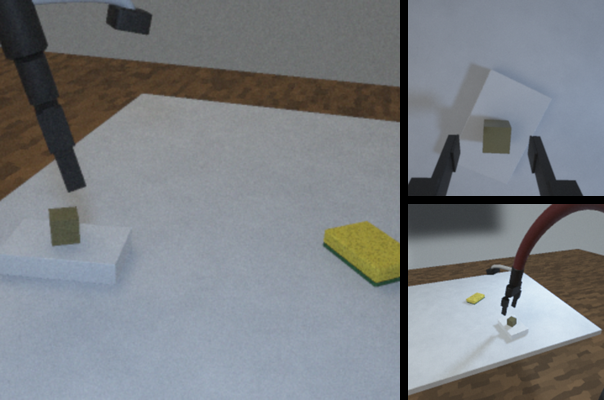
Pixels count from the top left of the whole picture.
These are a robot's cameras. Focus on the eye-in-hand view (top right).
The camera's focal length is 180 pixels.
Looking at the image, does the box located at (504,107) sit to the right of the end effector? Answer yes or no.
Yes.
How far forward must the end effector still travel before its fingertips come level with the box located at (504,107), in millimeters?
Looks like 82 millimeters.
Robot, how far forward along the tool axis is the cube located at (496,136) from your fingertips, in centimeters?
Looks like 4.1 centimeters.
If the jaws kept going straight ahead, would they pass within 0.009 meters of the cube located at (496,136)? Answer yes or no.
No.
